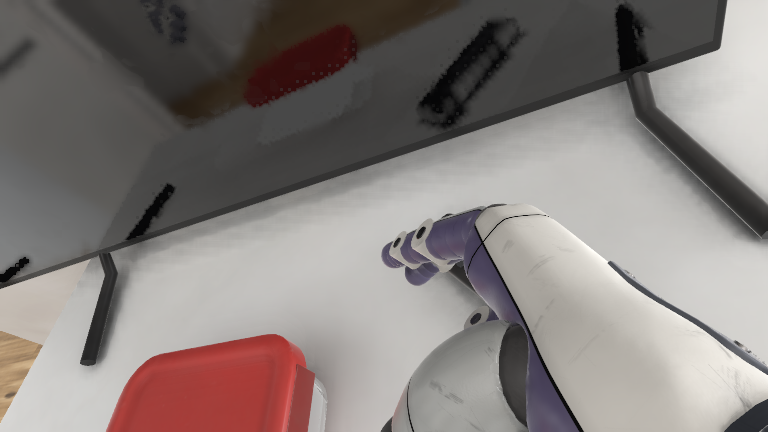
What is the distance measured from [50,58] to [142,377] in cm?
26.3

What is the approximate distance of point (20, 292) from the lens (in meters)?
1.14

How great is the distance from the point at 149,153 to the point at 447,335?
0.33m

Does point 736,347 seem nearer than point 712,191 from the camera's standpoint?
Yes

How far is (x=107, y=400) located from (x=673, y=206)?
0.55 meters

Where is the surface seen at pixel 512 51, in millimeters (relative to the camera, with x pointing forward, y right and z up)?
(310, 96, 123)

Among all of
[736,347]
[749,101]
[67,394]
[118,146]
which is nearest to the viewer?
[736,347]

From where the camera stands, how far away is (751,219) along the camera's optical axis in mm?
252

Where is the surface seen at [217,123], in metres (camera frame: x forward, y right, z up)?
(0.372, -0.149, 0.083)

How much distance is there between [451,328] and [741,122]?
260 millimetres

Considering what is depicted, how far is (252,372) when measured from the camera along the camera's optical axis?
29.0 centimetres

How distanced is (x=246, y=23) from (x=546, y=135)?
0.27 meters

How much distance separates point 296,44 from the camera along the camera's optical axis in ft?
1.02

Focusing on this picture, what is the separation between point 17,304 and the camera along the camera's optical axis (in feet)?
3.93

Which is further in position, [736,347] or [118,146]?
[118,146]

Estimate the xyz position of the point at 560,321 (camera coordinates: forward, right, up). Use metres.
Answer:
(0.084, 0.036, -0.021)

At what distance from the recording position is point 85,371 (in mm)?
486

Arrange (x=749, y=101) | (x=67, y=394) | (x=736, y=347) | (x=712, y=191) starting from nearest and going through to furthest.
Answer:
(x=736, y=347)
(x=712, y=191)
(x=749, y=101)
(x=67, y=394)

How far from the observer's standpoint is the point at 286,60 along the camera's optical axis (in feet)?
1.05

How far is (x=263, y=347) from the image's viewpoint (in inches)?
11.57

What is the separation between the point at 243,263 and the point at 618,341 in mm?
445

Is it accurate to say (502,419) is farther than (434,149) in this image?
No

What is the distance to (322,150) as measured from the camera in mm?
394
